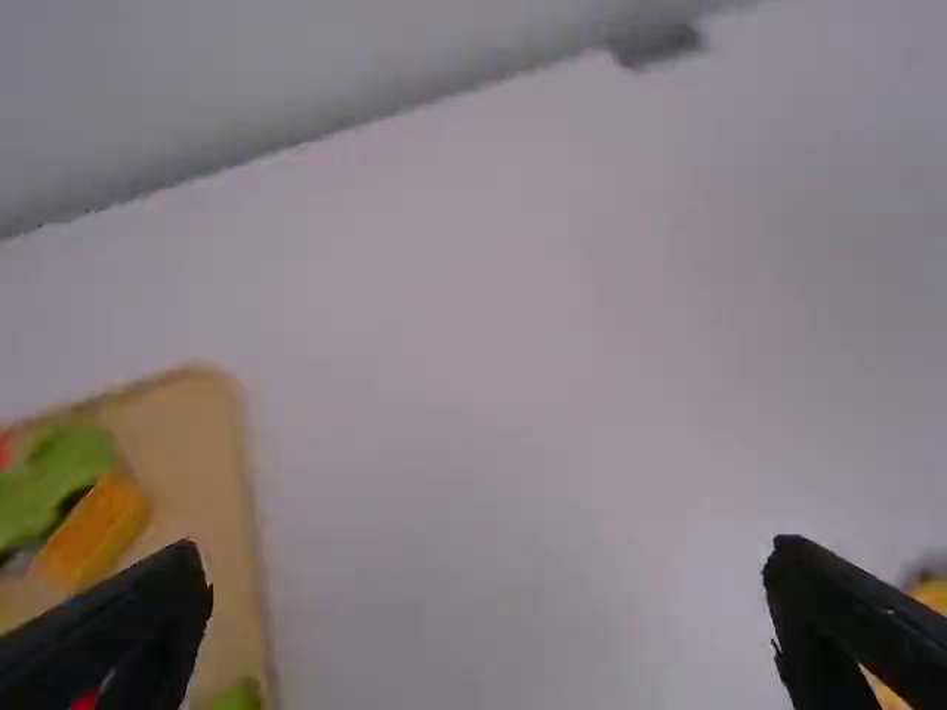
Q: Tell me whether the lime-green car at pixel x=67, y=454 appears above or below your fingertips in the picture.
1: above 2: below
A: 1
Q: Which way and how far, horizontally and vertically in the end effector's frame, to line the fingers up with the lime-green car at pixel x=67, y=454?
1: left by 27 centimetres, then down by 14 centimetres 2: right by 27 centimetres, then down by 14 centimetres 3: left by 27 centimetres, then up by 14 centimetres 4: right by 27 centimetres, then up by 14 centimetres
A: 1
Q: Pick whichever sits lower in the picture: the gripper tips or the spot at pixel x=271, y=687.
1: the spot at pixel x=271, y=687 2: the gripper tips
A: 1
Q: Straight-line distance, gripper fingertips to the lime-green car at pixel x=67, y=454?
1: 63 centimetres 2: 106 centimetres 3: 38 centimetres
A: 3
